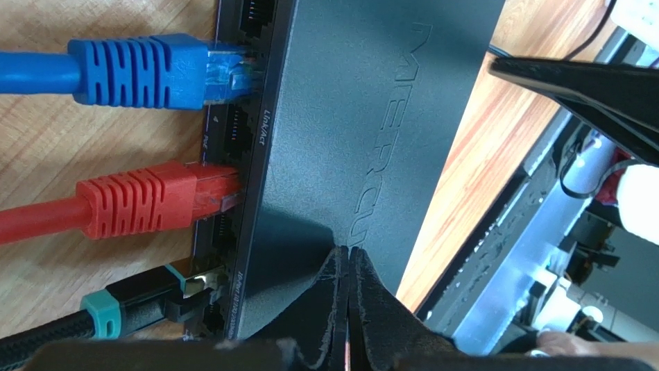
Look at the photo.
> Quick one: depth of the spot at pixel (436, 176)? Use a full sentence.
The camera's distance to the spot at pixel (436, 176) comes out to 7.2 inches.
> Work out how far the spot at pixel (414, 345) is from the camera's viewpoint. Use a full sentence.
Along the camera's viewing axis, the spot at pixel (414, 345) is 2.9 inches out.
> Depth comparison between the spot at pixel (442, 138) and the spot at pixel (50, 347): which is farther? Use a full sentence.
Checking the spot at pixel (442, 138) against the spot at pixel (50, 347), the farther from the camera turns out to be the spot at pixel (442, 138).
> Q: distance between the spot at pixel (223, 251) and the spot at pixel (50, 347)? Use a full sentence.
The 3D distance between the spot at pixel (223, 251) and the spot at pixel (50, 347) comes to 3.4 inches.
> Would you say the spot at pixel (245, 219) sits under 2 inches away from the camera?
no
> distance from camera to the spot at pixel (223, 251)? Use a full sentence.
The spot at pixel (223, 251) is at a depth of 4.7 inches.
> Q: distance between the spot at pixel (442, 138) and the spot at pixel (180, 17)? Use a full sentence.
The vector from the spot at pixel (442, 138) to the spot at pixel (180, 17) has a length of 4.1 inches.
